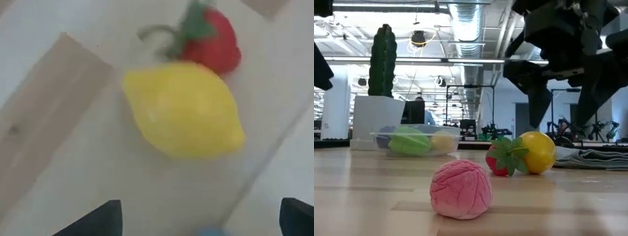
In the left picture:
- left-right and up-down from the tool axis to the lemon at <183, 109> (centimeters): left 1 and up 3
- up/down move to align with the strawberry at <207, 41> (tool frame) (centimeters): up 6
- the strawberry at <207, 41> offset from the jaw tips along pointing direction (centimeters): 5
